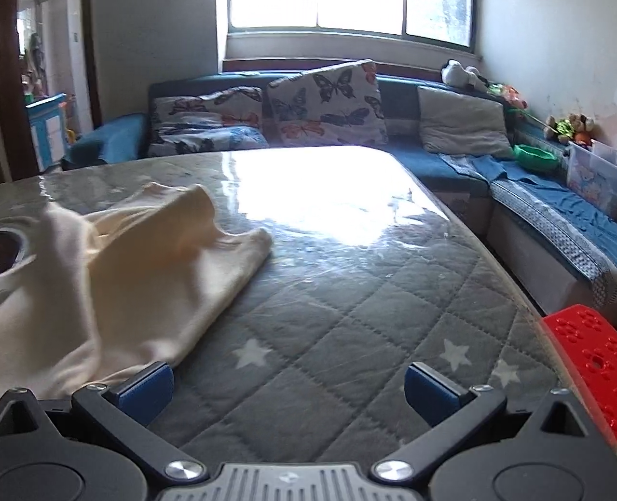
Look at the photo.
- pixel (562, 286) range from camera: 108.3 cm.
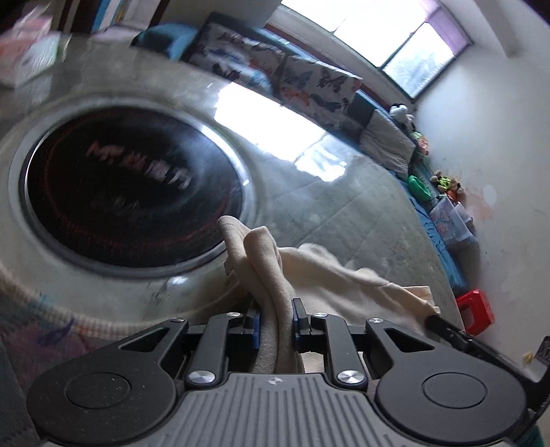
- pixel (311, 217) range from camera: 31.7 cm.
